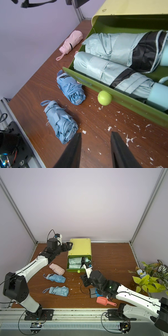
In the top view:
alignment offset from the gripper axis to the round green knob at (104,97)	right by 2.1 cm and up by 0.3 cm
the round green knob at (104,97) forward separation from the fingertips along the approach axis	6.3 cm
